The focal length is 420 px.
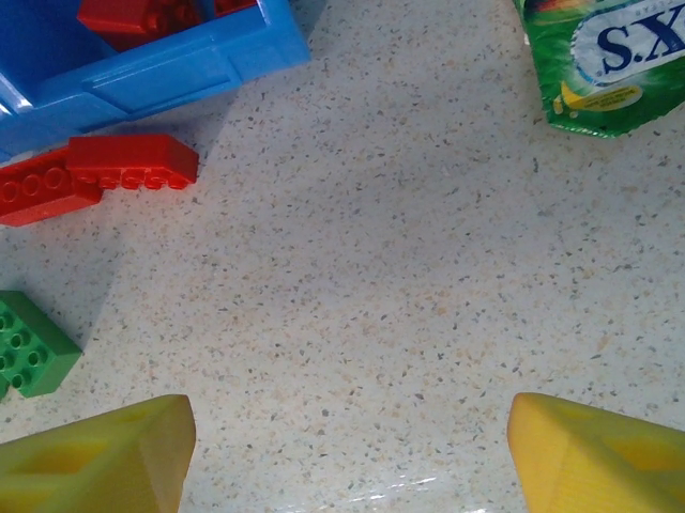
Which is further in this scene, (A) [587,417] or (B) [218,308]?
(B) [218,308]

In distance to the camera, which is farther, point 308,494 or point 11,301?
point 11,301

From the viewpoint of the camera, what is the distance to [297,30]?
0.20 metres

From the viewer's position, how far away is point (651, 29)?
0.19m

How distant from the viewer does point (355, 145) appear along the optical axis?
234mm

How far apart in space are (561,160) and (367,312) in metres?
0.13

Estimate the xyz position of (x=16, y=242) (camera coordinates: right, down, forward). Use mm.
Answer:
(-216, -12, 273)

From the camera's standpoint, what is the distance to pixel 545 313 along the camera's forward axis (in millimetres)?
205

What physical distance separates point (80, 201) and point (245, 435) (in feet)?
0.56

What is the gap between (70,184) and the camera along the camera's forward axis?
0.804 feet

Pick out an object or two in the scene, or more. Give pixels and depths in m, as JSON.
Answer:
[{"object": "green packet", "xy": [605, 58], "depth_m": 0.190}]

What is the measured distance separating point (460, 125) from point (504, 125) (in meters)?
0.02

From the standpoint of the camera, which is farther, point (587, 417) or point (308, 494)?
point (308, 494)

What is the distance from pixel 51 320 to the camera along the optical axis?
26.0 cm

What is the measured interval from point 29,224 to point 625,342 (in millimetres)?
354

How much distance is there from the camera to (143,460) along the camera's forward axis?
0.07 metres

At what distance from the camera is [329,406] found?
22.1cm

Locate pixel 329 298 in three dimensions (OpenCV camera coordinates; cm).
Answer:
(-0.8, 2.1, 22.8)
